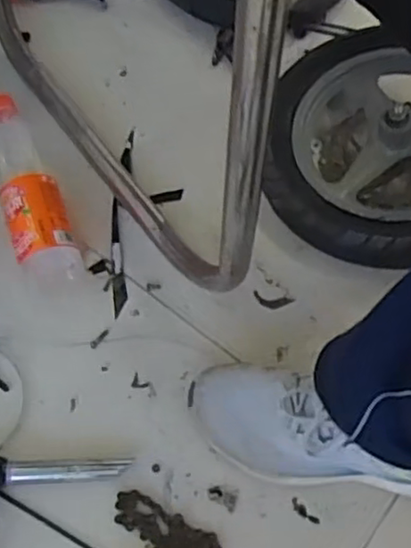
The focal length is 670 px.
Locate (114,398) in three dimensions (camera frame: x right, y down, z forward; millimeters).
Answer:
(-91, 126, 665)

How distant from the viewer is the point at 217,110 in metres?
0.808

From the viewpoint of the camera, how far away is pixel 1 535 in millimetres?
605

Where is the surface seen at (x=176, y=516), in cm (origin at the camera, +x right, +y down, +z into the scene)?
(-2.7, 22.9, 62.8)

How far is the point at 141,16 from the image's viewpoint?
0.847 metres

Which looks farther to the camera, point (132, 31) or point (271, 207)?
point (132, 31)

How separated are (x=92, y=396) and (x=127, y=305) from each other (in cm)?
10.3

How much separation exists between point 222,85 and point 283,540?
1.713ft

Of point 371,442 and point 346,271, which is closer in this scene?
point 371,442

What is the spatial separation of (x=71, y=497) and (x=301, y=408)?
232 mm

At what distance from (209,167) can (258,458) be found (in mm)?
330

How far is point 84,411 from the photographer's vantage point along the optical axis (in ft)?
2.160

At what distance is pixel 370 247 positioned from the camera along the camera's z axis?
677 millimetres

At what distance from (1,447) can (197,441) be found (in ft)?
0.626

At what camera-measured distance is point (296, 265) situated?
2.437ft

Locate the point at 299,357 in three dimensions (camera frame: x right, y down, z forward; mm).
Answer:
(97, 87, 701)

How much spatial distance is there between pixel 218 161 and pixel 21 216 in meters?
0.239

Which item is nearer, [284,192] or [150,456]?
[150,456]

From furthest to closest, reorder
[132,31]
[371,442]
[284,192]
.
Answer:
[132,31]
[284,192]
[371,442]

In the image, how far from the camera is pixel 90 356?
2.229 ft

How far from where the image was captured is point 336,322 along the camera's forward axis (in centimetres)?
72.0

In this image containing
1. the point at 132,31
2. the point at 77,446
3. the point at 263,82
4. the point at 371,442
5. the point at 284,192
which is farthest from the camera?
the point at 132,31

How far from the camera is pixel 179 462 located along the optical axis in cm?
64.9
